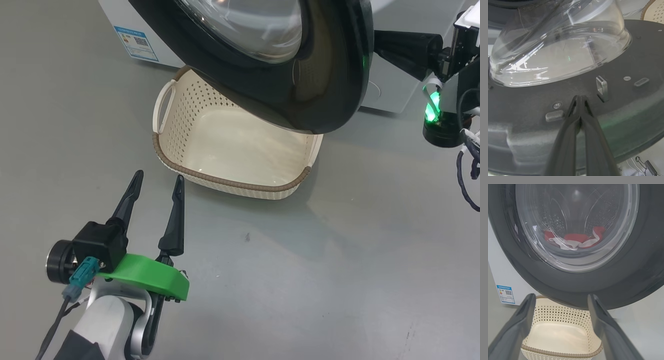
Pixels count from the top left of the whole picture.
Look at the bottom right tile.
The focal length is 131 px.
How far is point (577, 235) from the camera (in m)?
0.46
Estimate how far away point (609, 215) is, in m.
0.39
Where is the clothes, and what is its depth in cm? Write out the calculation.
Position in the image: (577, 238)
Opposite edges: (547, 240), (602, 237)
Apparent size = √((602 - 547)² + (240 - 237)²) = 55 px
Actual size ≈ 18.5 cm
Distance = focal length × actual size / apparent size = 131 × 18.5 / 55 = 44.1 cm
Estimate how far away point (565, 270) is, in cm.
43.2
